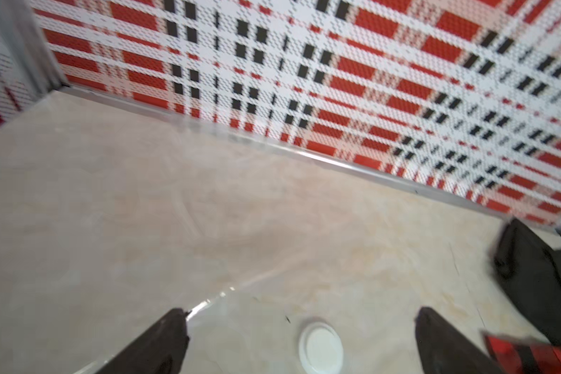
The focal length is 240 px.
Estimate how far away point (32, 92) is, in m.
0.41
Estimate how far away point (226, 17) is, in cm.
36.8
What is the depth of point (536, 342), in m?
0.37
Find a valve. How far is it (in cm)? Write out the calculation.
Position in the image: (321, 351)
Edges: (297, 350), (343, 350)
Size in the image = 343 - 297 = 46 px
Actual size ≈ 5.8 cm
Distance = focal length * actual size / size in the image = 240 * 5.8 / 46 = 30.3 cm
